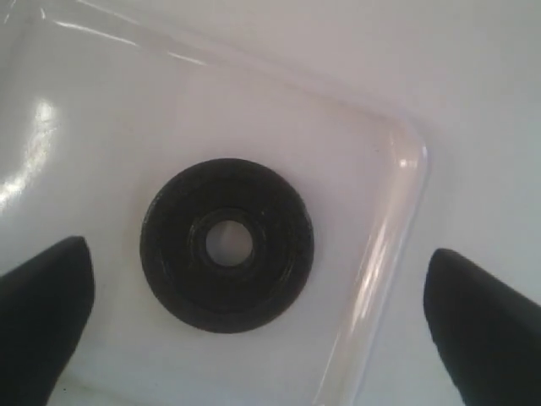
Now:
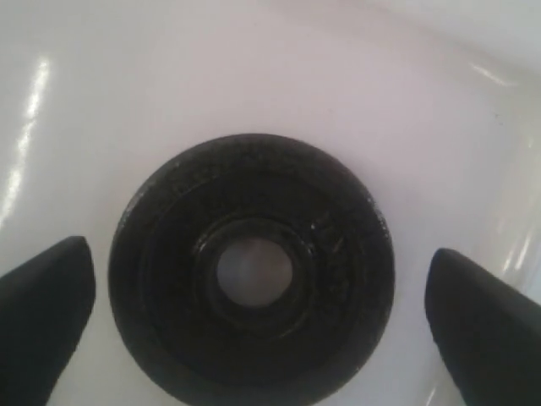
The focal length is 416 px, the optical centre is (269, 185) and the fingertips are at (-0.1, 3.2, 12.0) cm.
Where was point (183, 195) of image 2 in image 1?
[185, 195]
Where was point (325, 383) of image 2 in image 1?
[272, 309]
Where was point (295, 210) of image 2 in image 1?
[254, 205]
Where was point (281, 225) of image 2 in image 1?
[243, 212]
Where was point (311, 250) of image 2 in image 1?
[262, 228]
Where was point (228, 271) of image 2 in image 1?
[213, 241]
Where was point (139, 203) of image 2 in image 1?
[159, 200]
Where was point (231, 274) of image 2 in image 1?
[214, 243]
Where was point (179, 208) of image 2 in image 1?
[186, 203]
